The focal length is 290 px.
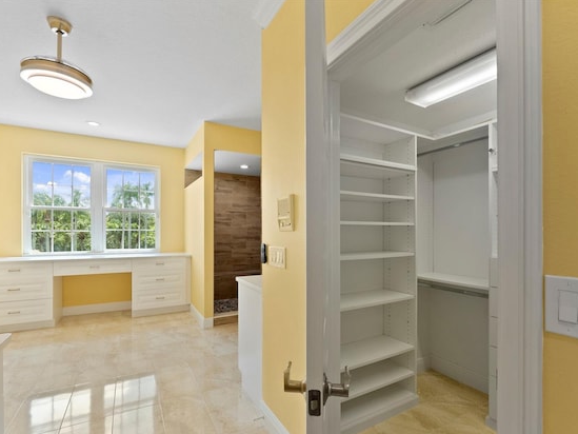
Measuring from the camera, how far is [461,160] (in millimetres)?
2599

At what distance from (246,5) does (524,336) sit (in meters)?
2.21

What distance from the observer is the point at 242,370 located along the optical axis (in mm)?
2316

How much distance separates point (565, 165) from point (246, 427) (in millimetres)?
2136

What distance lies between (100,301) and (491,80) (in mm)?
5429

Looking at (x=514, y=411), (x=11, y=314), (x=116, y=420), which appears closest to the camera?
(x=514, y=411)

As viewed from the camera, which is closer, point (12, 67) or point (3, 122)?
point (12, 67)

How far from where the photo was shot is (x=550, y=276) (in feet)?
1.99

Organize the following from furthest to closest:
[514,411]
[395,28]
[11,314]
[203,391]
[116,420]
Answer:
[11,314] > [203,391] > [116,420] > [395,28] > [514,411]

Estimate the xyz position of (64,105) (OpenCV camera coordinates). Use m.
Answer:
(-2.60, -1.28, 3.34)

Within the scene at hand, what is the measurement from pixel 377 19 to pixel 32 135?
16.4 feet

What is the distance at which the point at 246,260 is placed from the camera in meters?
5.39

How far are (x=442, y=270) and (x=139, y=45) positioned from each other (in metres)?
3.27

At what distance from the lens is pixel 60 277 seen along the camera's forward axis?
4163 mm

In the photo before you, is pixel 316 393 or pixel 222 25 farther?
pixel 222 25

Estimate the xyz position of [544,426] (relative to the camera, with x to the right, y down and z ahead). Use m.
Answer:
(0.55, 0.45, 0.61)

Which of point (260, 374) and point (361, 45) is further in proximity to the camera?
point (260, 374)

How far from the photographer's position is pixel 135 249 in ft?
15.6

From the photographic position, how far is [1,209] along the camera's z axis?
3914 millimetres

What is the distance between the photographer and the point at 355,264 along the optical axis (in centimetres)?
224

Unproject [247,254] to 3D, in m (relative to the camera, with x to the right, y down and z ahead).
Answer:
(-0.78, 0.71, 5.41)

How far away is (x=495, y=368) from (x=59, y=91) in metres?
3.84

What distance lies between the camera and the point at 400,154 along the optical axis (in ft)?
7.64
